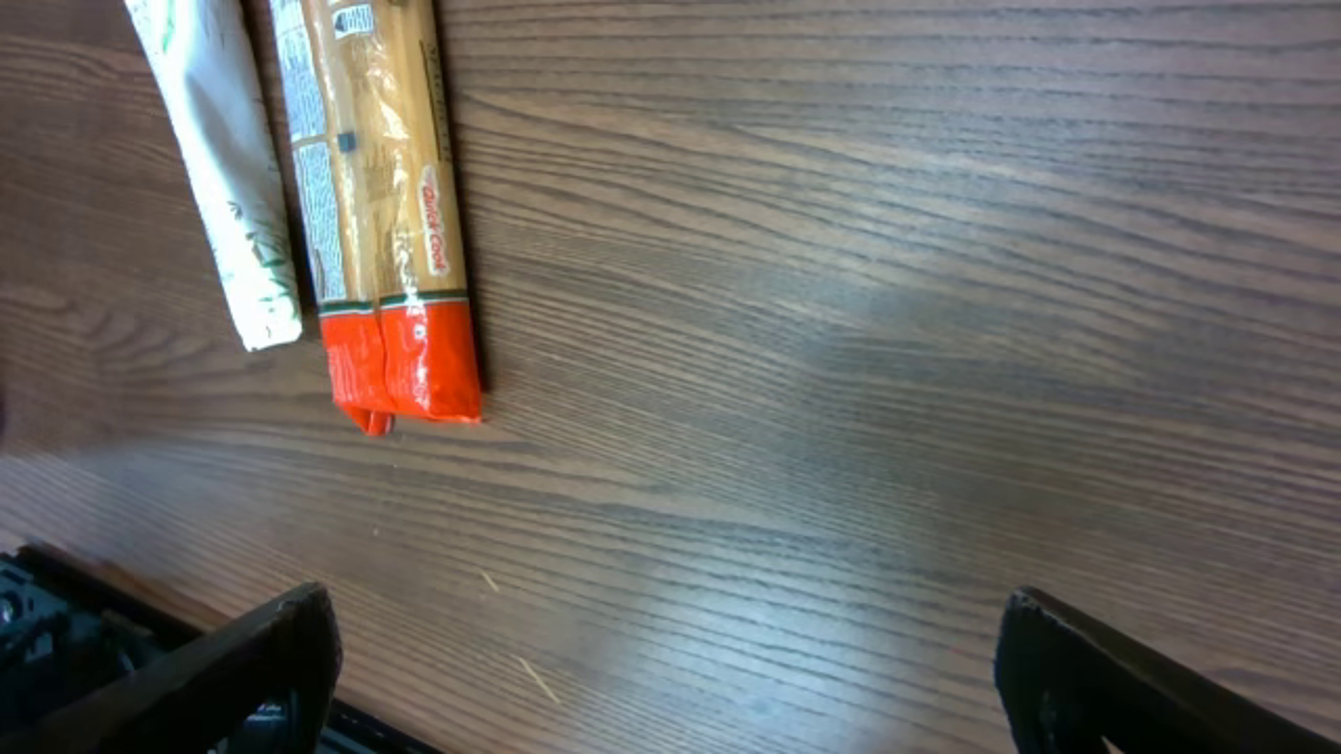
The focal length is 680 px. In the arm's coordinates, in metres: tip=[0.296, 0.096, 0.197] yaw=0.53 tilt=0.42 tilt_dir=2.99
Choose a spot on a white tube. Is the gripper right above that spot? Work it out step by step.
White tube: pixel (193, 34)
Going straight down, the gripper lands at: (826, 380)
Offset right in the image ~ -0.303 m
Offset up in the image ~ 0.157 m
Image right, in the arm's axes = (cos(yaw), sin(yaw)) = (cos(0.53), sin(0.53)) = (0.863, 0.506)
Image up, in the arm's axes = (-sin(yaw), cos(yaw)) = (-0.506, 0.863)
Move = offset right * image right + offset up * image up = -0.303 * (0.863, 0.506) + 0.157 * (-0.506, 0.863) = (-0.341, -0.018) m
Goal = tip + move = (0.296, 0.096) + (-0.341, -0.018) = (-0.045, 0.078) m
Distance to move = sqrt((-0.341)**2 + (-0.018)**2) = 0.341 m
Lined up (within 0.02 m)? 0.341 >= 0.02, so no
